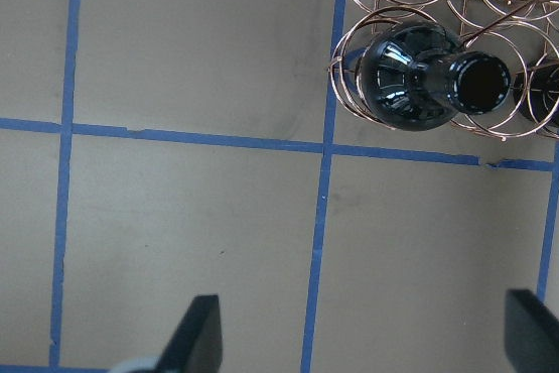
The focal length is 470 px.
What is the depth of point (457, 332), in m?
0.483
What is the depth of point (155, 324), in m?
0.456
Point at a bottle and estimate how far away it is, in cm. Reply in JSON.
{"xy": [417, 78], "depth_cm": 26.5}
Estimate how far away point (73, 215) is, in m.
0.440
